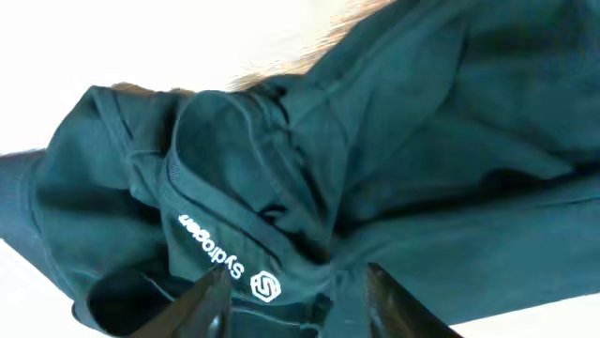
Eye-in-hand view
Measure the width of the white printed logo from the image. Report lengths in millimeters. Tell me briefly. I'd say 17 mm.
How far away from the viewer does the white printed logo sit? Report lengths in millimeters. Tell me briefly. Roughly 174 mm from the viewpoint.
